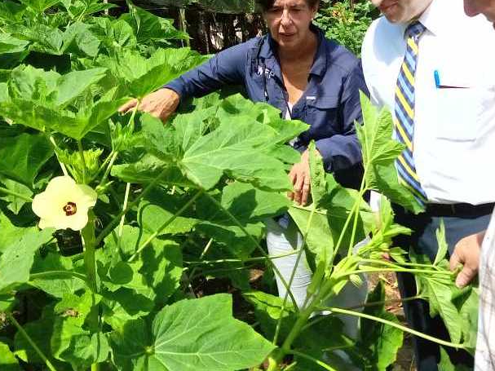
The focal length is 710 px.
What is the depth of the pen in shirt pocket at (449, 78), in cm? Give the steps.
Endpoints: (433, 78), (466, 78)
Physical size ≈ 10.8 cm
Size in the image = 466 − 433 = 33 px
Distance from the camera = focal length × physical size / size in the image = 710 × 10.8 / 33 = 232.4 cm
